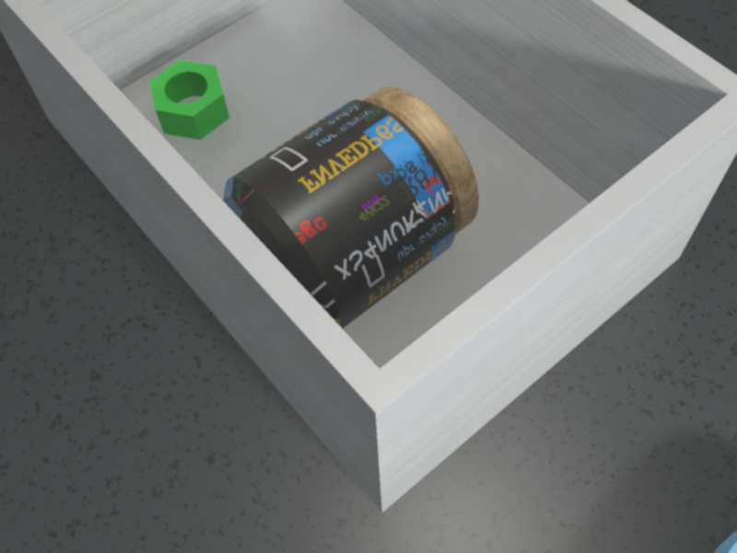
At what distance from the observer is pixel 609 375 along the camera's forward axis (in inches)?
15.69

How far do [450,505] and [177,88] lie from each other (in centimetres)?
27.9

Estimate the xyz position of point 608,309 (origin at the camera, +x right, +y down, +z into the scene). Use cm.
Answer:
(11.4, 1.6, 39.9)

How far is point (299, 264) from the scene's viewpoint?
1.139 ft

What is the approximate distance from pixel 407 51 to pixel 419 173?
0.167m

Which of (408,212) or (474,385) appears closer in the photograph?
(474,385)

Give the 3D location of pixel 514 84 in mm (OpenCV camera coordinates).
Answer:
(76, -100, 436)

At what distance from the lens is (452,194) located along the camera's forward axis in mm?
378

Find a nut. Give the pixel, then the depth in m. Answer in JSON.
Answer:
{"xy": [183, 88], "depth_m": 0.485}

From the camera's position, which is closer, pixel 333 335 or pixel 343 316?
pixel 333 335

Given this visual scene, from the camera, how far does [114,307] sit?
1.397ft

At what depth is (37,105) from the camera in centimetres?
49.7

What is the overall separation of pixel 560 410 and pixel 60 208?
0.933ft

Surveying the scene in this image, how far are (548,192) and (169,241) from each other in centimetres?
20.0

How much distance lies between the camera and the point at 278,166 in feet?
1.180

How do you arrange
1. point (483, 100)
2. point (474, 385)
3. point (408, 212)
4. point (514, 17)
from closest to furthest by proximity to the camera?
point (474, 385), point (408, 212), point (514, 17), point (483, 100)

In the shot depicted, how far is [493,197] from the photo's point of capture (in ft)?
1.473

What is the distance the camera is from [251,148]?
1.546 ft
